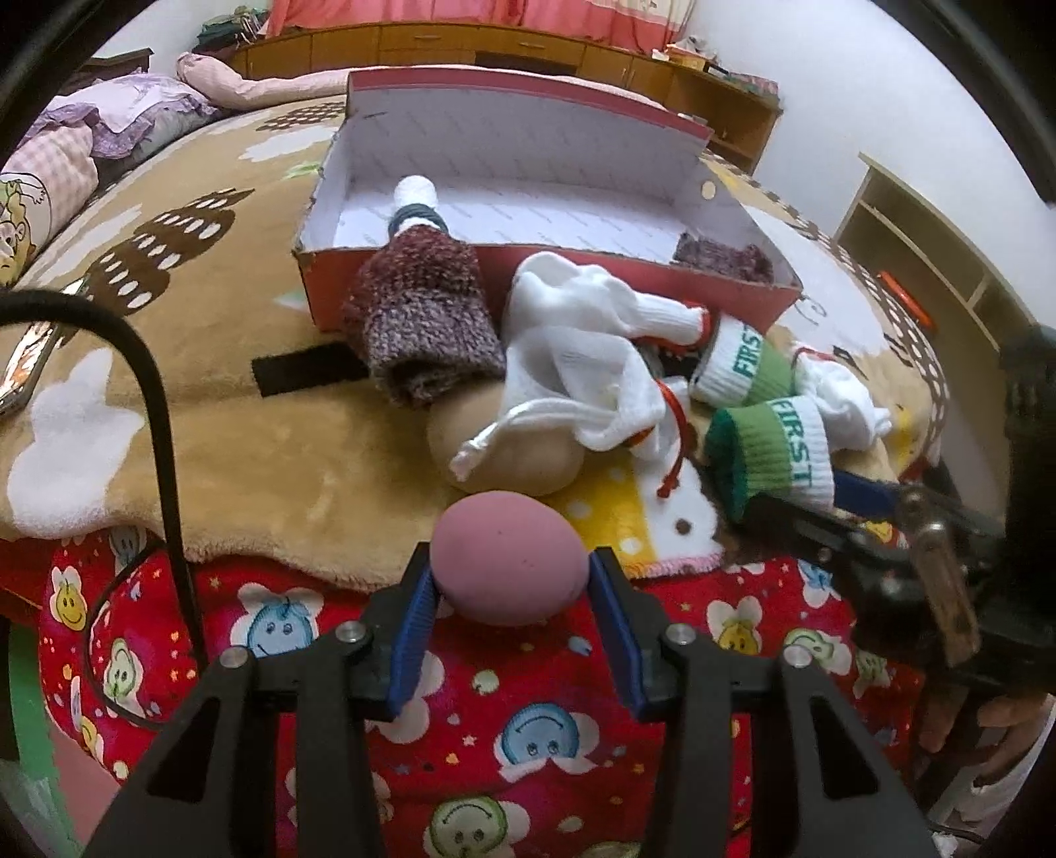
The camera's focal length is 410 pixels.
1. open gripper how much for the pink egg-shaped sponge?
~0.04 meters
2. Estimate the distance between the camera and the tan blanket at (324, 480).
~0.14 meters
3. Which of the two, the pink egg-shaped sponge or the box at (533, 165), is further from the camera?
the box
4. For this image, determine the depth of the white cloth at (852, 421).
~0.14 meters
